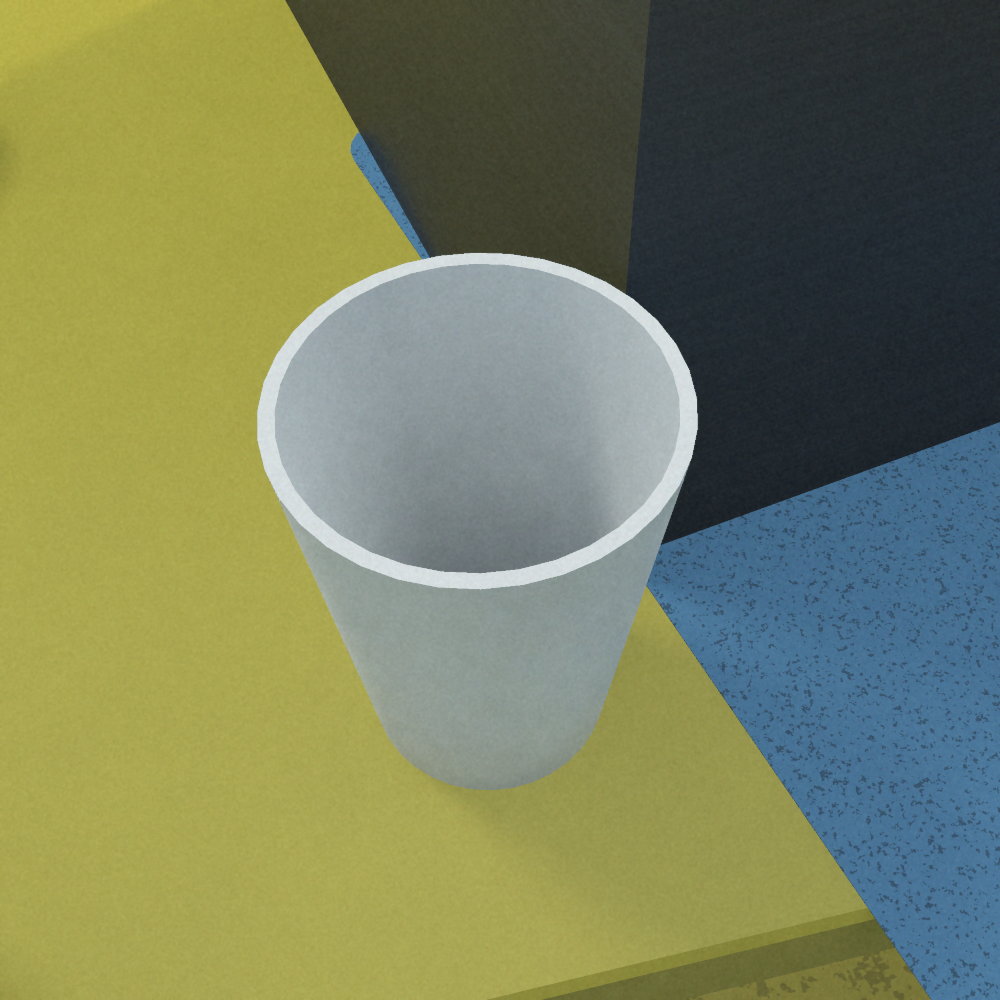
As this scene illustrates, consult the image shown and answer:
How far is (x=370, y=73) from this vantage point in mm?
393

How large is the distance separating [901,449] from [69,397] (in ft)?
0.735

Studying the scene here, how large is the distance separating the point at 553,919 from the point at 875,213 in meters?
0.159

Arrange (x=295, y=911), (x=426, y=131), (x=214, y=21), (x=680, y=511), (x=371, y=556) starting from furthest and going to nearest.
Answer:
(x=214, y=21)
(x=426, y=131)
(x=680, y=511)
(x=295, y=911)
(x=371, y=556)

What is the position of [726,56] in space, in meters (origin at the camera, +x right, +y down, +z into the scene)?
(0.037, -0.073, 0.221)

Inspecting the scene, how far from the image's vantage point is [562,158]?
265mm

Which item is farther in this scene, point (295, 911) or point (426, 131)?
point (426, 131)

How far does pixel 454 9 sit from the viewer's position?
0.980 feet

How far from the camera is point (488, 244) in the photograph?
334 millimetres

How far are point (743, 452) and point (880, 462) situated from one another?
0.168ft

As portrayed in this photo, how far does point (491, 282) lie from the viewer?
0.256 meters

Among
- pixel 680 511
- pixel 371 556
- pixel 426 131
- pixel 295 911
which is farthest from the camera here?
pixel 426 131

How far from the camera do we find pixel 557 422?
0.278 meters

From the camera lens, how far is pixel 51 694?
312mm

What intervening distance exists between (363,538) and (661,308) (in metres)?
0.079

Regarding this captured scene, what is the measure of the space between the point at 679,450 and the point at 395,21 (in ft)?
0.587

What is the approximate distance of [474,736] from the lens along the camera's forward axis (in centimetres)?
26.7

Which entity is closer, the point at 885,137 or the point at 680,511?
the point at 885,137

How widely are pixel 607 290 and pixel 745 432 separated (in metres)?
0.076

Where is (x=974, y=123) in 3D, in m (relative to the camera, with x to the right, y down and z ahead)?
(0.092, -0.073, 0.259)

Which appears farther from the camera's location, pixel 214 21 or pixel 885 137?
pixel 214 21

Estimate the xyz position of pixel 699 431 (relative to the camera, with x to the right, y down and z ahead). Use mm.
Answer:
(45, -16, 303)

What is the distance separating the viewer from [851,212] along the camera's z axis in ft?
0.868
